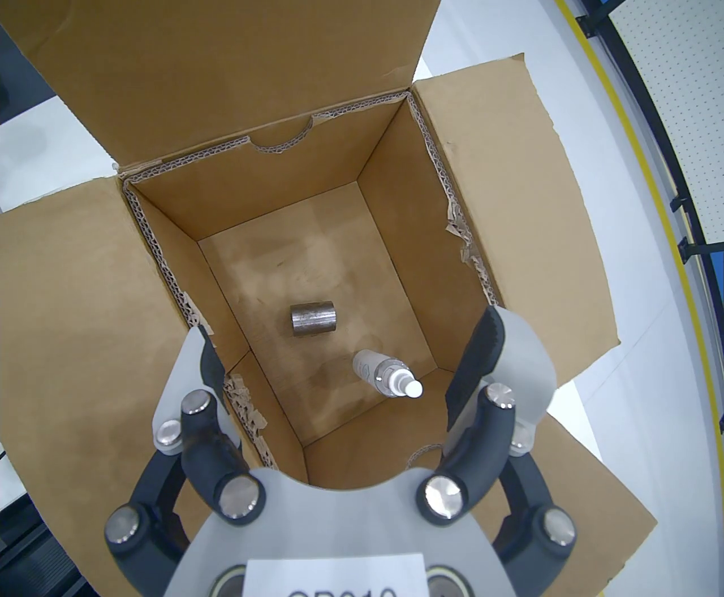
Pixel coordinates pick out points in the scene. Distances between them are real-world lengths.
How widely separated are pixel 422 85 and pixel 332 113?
0.084 meters

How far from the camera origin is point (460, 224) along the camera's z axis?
23.5cm

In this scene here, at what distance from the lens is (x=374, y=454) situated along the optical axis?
0.275m

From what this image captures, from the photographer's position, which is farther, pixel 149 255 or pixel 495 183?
pixel 495 183

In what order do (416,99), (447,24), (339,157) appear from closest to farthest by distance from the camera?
(416,99) < (339,157) < (447,24)

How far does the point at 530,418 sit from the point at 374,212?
0.328 metres

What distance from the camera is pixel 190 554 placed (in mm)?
51

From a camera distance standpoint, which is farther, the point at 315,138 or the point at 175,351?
the point at 315,138

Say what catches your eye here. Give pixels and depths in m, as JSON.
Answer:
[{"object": "spray bottle", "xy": [384, 376], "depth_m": 0.260}, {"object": "metal cylinder", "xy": [314, 319], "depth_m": 0.317}]

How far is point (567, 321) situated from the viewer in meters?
0.251

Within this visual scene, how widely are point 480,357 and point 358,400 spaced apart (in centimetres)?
30.0

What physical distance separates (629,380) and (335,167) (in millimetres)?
1967

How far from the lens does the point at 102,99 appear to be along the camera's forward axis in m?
0.121

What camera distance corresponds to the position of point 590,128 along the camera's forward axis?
4.296 ft

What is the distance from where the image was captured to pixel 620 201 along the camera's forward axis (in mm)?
1360

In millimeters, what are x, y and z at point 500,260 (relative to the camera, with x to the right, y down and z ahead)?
(133, -39, 234)

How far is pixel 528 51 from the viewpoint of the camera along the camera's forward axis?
1.205 metres

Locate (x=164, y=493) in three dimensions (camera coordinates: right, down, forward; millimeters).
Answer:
(-52, 52, 75)
